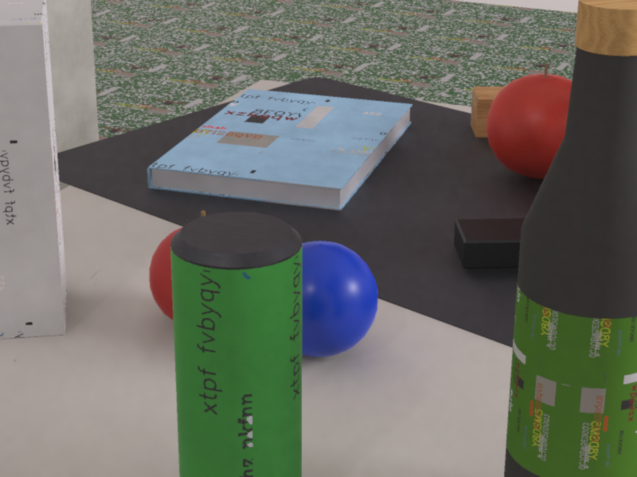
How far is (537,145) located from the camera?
0.948 meters

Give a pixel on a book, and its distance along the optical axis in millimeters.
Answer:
(284, 149), 997 millimeters

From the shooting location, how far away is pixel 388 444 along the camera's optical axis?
641mm

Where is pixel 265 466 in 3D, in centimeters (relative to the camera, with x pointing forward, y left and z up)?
(55.1, 2.2, -9.4)

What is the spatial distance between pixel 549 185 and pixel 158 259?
285 mm

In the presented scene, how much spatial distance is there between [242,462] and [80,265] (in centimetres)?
32.3

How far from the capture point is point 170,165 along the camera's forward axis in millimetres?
960

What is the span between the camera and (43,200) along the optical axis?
714 millimetres

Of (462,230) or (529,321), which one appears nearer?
(529,321)

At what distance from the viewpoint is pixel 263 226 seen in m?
0.541

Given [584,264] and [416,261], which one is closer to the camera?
[584,264]

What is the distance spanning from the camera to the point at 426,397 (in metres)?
0.684

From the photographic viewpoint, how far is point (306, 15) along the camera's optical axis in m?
5.399

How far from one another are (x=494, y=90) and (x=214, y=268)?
61.3 cm

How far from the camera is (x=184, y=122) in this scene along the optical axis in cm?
111.1

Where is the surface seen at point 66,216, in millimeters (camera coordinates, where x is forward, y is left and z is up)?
(913, 173, 15)

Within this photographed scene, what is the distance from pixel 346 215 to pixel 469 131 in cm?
21.6

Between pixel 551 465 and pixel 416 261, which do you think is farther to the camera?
pixel 416 261
